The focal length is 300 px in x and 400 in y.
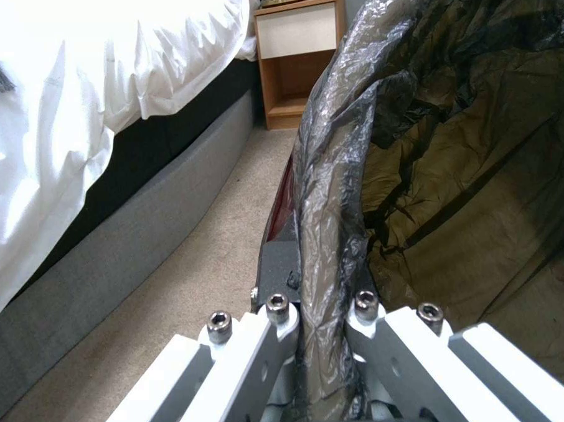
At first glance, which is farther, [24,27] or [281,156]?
[281,156]

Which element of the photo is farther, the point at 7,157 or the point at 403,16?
the point at 7,157

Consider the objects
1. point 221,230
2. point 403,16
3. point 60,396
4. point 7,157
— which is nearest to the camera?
point 403,16

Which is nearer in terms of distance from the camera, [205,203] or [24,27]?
[24,27]

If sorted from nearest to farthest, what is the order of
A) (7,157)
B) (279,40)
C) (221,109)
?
(7,157)
(221,109)
(279,40)

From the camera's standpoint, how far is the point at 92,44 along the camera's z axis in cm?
59.9

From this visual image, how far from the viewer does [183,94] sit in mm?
886

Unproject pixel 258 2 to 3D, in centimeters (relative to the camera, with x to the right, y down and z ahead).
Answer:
(-11.6, -76.1, 146.1)

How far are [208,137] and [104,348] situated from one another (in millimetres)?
599

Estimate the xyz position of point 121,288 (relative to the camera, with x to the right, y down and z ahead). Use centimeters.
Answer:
(-42.8, 15.5, 80.4)

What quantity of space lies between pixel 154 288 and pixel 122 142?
311mm

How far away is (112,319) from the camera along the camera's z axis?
0.777 metres

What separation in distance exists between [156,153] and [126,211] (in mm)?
150

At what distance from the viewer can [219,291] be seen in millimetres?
792

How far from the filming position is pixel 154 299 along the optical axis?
31.92 inches

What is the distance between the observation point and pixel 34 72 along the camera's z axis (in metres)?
0.514

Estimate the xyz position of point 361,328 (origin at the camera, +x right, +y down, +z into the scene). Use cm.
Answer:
(2.5, 2.8, 9.5)

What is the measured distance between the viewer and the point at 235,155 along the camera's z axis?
131.9cm

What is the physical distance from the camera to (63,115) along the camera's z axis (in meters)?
0.534

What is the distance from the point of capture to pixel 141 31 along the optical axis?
27.20 inches

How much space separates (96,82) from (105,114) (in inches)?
1.84

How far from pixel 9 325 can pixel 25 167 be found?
276mm

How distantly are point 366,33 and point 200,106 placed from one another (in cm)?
99.0
